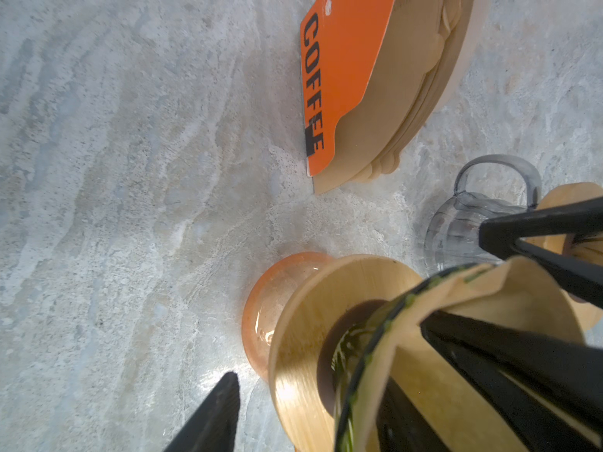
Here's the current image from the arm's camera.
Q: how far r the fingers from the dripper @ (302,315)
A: around 1.1 inches
